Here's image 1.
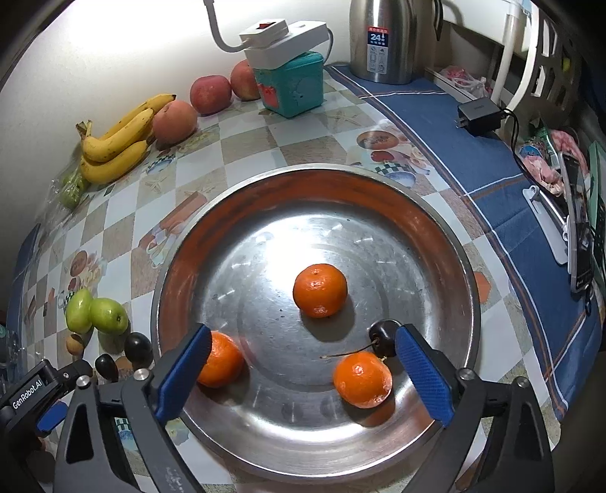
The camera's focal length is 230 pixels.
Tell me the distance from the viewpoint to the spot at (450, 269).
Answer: Maybe 14 cm.
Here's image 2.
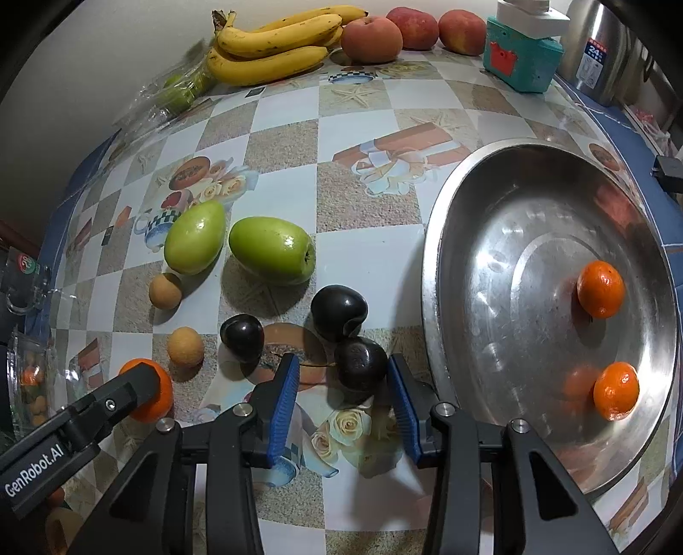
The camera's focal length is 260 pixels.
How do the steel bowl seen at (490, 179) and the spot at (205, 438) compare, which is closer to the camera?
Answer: It looks like the spot at (205, 438) is nearer.
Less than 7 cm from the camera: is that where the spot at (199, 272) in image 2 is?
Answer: No.
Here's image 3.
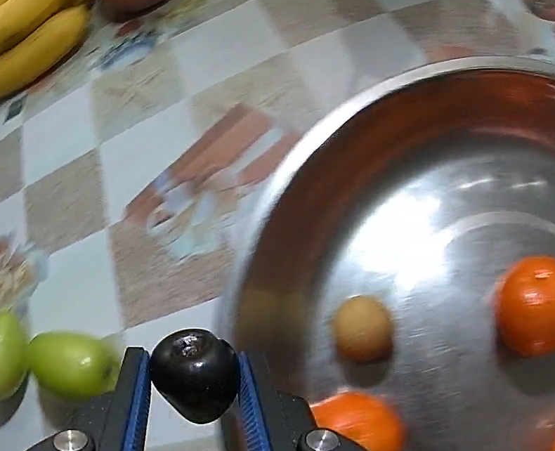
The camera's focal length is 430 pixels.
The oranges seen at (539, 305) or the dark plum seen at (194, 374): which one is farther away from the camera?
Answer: I think the oranges.
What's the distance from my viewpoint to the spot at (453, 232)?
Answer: It's about 18 cm away.
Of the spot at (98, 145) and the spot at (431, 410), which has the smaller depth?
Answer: It looks like the spot at (431, 410) is nearer.
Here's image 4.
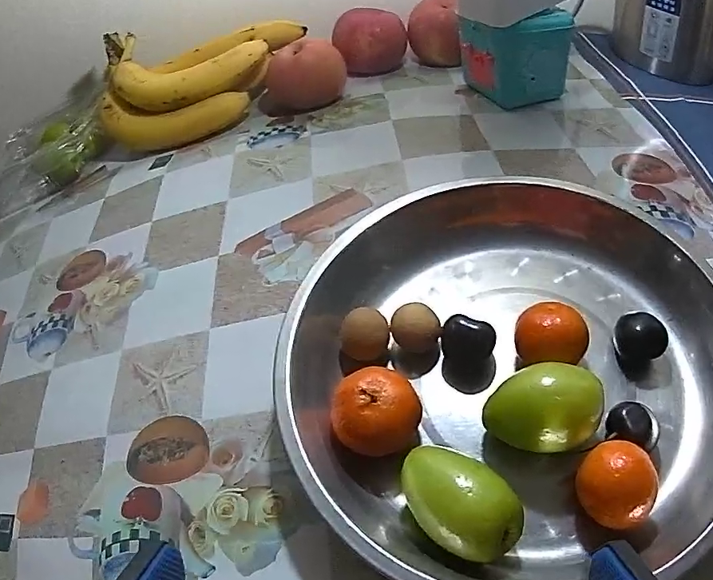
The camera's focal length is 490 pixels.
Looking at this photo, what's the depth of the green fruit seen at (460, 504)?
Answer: Close to 17 cm.
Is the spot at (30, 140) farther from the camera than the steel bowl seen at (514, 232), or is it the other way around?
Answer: The spot at (30, 140) is farther.
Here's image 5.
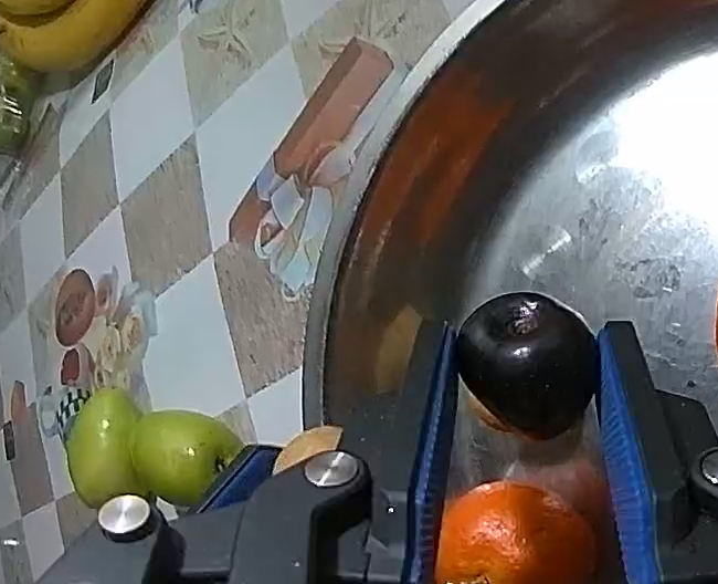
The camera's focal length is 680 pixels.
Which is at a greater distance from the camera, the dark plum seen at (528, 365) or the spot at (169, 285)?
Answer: I think the spot at (169, 285).
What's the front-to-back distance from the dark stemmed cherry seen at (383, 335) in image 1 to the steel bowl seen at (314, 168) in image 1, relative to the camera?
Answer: 5 cm farther.
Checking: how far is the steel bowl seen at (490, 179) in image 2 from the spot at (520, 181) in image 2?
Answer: I get 3 cm.
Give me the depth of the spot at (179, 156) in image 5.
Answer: That's 30 cm.
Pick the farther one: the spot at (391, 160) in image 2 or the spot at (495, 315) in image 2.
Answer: The spot at (391, 160) in image 2, I'd say.
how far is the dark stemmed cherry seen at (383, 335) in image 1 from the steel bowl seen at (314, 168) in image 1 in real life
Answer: About 14 cm, straight-line.
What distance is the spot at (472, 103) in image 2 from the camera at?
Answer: Somewhere near 18 cm.
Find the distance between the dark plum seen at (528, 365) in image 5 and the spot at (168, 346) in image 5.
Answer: Best guess: 21 cm.
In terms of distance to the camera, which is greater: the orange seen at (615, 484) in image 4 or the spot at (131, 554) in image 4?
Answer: Probably the spot at (131, 554) in image 4.
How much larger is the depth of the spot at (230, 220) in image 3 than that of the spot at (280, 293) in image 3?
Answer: 4 cm more distance.
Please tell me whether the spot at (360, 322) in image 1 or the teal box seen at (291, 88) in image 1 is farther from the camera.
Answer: It's the teal box seen at (291, 88) in image 1.
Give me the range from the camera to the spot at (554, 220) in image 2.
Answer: Somewhere near 14 cm.
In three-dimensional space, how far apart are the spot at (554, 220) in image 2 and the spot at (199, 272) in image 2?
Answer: About 25 cm apart.
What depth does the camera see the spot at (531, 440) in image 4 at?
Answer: That's 19 cm.
